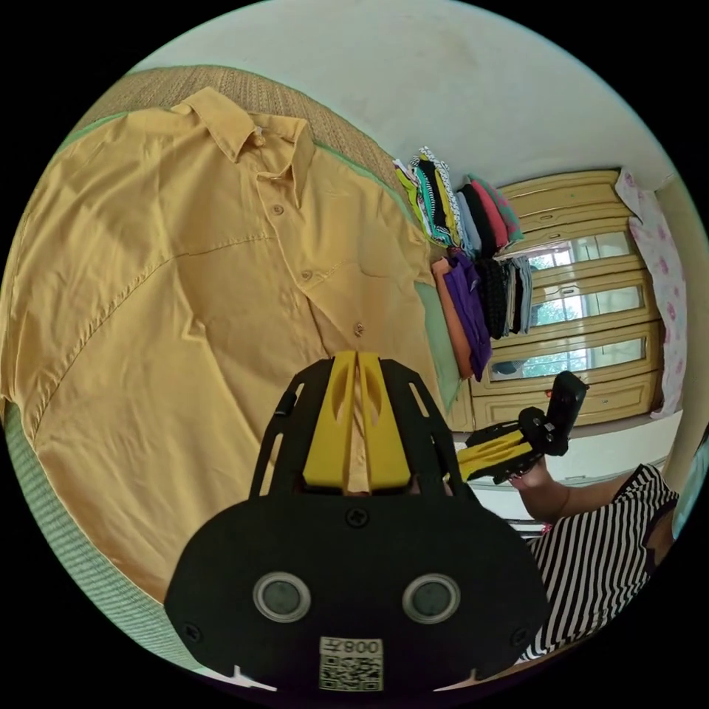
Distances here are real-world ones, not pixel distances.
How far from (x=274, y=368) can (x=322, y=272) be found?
13.6cm

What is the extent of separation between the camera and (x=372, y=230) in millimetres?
352

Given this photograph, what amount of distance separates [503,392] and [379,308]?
1.45 m

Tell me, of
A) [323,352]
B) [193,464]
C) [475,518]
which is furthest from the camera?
[323,352]

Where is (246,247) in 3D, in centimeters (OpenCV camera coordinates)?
(-11.1, -11.3, 17.0)

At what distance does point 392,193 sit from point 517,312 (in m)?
0.79

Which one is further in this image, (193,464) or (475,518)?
(193,464)

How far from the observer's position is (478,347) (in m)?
0.63

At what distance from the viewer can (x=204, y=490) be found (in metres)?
0.12

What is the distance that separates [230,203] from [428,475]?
271mm

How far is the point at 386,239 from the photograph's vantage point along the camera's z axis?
0.39m

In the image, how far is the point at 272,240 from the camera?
0.19m

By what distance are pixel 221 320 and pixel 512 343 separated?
1.56 m

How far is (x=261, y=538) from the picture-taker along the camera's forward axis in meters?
0.04

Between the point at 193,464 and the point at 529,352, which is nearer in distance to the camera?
the point at 193,464

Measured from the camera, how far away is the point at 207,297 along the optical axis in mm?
140

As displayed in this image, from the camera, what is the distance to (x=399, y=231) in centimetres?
43.7

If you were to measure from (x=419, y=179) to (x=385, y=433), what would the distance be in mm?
849

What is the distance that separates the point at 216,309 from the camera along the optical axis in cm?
14.6

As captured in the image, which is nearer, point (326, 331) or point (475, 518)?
point (475, 518)

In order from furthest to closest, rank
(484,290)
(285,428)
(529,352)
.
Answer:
(529,352) > (484,290) > (285,428)

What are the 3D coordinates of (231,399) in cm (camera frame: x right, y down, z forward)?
(-10.3, 3.1, 14.9)

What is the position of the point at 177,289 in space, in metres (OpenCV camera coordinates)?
(-0.138, -0.055, 0.116)
